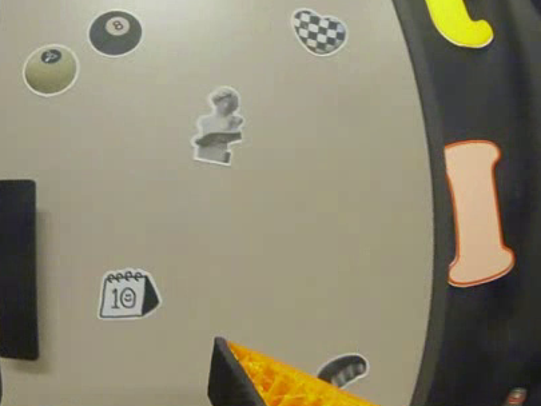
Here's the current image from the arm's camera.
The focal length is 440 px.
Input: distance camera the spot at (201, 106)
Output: 305 mm.
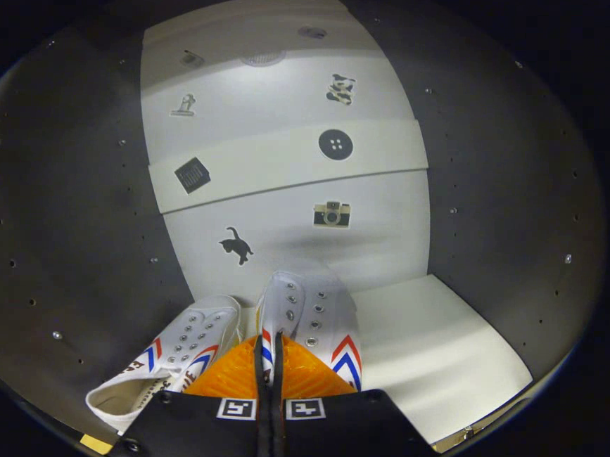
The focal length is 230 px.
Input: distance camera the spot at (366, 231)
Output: 269 mm.
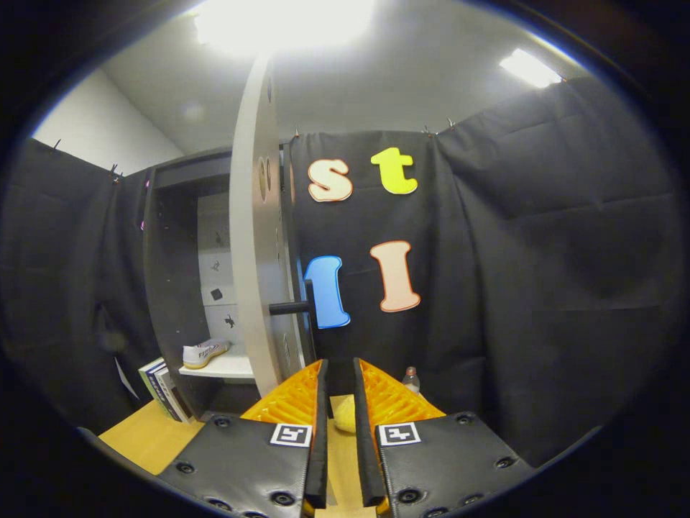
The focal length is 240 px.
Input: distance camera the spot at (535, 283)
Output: 617 mm.
